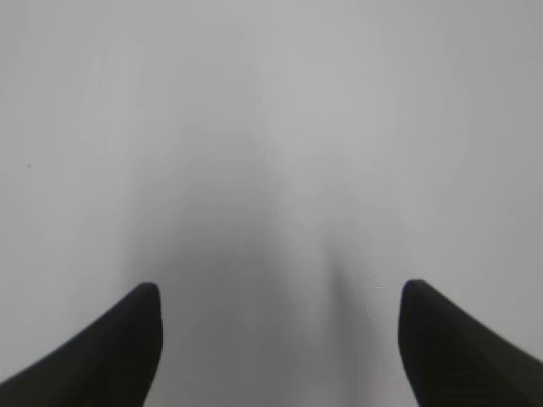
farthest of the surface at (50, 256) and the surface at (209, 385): The surface at (50, 256).
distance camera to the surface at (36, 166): 26 centimetres.
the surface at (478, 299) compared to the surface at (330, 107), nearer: The surface at (478, 299).
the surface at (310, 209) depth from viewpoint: 23 centimetres.
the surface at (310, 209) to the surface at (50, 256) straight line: 15 centimetres.
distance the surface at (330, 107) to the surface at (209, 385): 17 centimetres.
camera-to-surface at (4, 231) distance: 25 centimetres.
